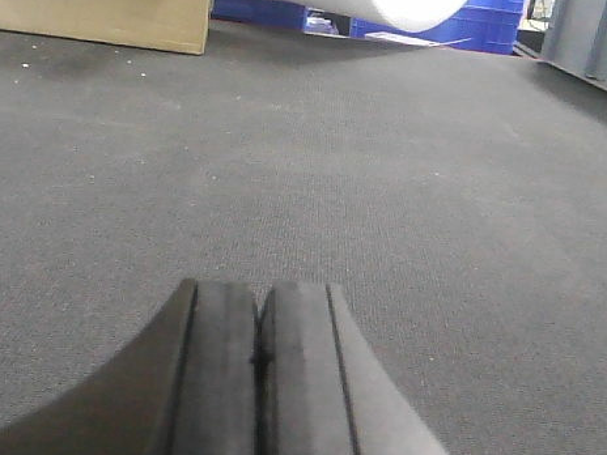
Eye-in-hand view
Of the two, the point at x=336, y=268 and the point at x=411, y=205, the one nearest the camera is the point at x=336, y=268.
Of the point at x=355, y=267 and the point at x=576, y=411, the one with the larger depth is the point at x=355, y=267.
The estimated depth of the point at x=285, y=173 from the camera is 0.574 m.
The point at x=258, y=314 sits 0.107 m from the camera.
The z-distance from the camera to the point at x=41, y=139 is 0.567 m.
